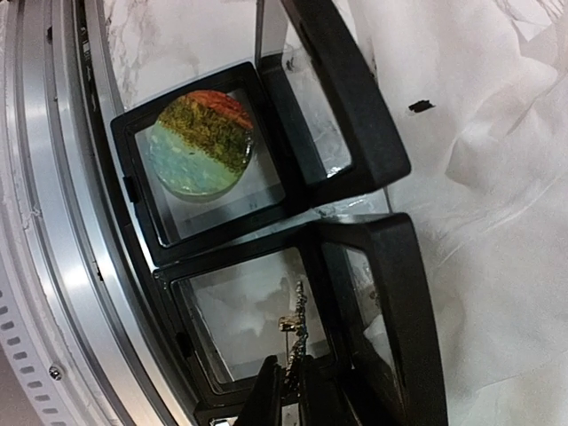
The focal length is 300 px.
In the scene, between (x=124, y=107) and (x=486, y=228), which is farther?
(x=124, y=107)

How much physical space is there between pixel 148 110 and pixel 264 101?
0.169 ft

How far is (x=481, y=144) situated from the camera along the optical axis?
0.306 ft

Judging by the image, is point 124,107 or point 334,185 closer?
point 334,185

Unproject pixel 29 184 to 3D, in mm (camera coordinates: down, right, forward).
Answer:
(-17, -155, 138)

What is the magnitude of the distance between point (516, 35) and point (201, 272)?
0.154m

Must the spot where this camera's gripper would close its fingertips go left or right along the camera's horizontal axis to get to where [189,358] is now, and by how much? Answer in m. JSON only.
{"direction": "left", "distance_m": 0.043}

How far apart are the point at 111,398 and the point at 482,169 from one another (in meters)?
0.226

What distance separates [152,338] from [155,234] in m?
0.066

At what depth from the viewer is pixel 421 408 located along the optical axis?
0.058 m

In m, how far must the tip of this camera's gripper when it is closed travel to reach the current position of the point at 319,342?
0.039

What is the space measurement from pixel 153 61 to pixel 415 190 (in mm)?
138

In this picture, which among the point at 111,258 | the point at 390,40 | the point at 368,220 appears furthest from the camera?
the point at 111,258

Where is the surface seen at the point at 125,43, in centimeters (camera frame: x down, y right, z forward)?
(-8.9, -8.4, 12.7)

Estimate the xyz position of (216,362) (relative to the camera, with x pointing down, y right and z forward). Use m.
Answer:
(0.068, -0.031, 0.124)

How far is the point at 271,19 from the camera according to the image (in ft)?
0.262

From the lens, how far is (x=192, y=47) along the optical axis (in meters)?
0.128

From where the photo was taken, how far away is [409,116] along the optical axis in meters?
0.107

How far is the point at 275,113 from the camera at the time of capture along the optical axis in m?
0.121

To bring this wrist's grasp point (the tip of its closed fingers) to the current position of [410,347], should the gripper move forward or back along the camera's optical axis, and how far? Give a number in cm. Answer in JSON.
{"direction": "back", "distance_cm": 3.6}

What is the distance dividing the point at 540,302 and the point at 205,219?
0.430 feet

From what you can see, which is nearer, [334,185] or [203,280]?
[334,185]

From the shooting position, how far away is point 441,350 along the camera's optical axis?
8.8 cm

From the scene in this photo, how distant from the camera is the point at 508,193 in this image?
9.6cm

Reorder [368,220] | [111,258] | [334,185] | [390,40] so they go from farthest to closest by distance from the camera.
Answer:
1. [111,258]
2. [390,40]
3. [334,185]
4. [368,220]

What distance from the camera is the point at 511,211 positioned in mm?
93

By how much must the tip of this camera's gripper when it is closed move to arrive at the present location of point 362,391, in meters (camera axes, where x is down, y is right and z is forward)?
(0.018, 0.029, 0.009)
